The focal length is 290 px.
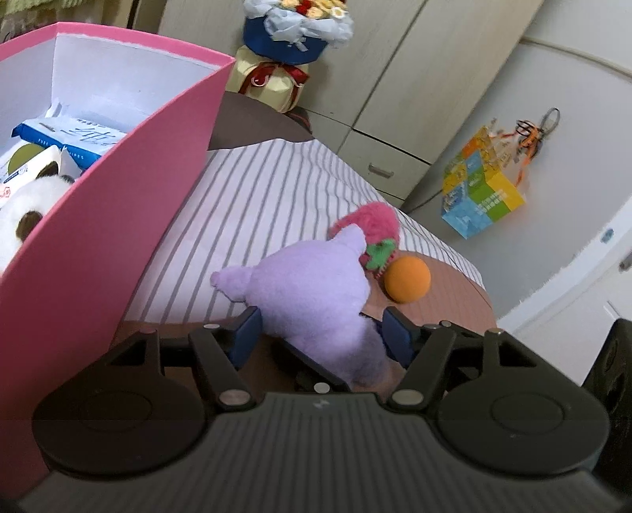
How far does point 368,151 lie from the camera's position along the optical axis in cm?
99.5

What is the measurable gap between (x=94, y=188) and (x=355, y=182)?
1.217 ft

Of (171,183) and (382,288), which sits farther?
(382,288)

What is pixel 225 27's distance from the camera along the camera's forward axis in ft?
2.132

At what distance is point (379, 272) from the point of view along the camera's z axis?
10.01 inches

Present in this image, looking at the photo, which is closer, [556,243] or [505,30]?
[556,243]

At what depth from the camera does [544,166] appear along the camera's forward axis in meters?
0.548

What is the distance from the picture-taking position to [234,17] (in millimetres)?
628

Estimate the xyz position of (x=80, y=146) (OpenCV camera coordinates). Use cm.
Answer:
(-16.9, -6.9, 15.0)

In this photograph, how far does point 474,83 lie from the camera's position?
0.781 metres

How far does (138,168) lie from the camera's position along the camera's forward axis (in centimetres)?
10.3

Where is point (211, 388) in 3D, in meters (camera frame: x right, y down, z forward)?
(-0.027, 0.036, 0.064)

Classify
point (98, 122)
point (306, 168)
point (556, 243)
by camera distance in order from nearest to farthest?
point (98, 122)
point (306, 168)
point (556, 243)

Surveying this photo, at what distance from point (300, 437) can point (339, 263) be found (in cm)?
12.7

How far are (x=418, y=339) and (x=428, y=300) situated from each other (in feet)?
0.602

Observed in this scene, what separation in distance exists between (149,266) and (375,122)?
2.959ft

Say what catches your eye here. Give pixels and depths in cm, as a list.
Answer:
- striped bedsheet [277, 178]: 28.3 cm

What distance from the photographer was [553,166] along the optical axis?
518 mm
